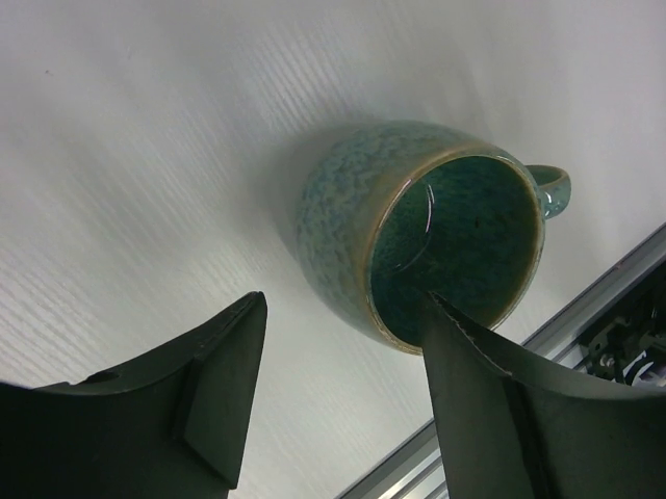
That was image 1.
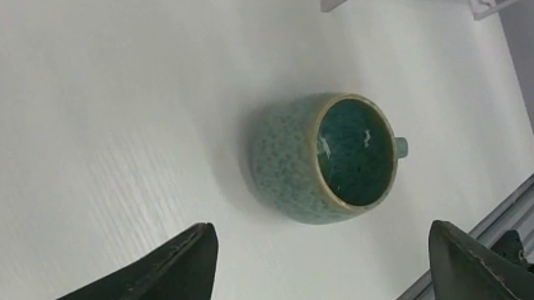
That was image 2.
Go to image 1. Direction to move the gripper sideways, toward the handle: right.
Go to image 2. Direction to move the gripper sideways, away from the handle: left.
